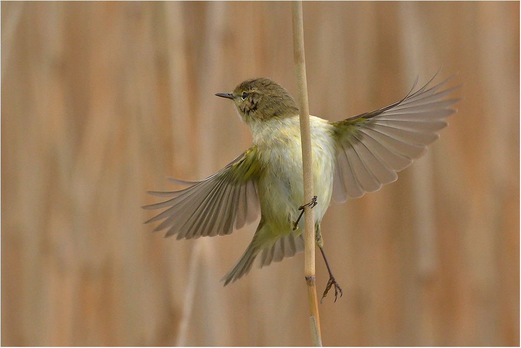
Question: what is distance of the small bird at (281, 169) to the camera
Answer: Roughly 253 millimetres

